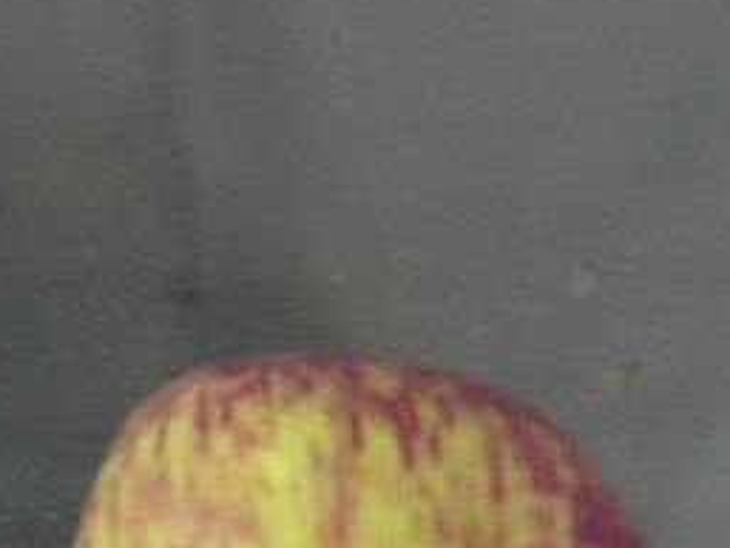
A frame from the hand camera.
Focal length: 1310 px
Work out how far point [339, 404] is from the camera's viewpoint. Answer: About 5.1 inches
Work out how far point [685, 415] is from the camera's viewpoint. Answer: About 6.5 inches
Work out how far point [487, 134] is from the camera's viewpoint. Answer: About 6.1 inches
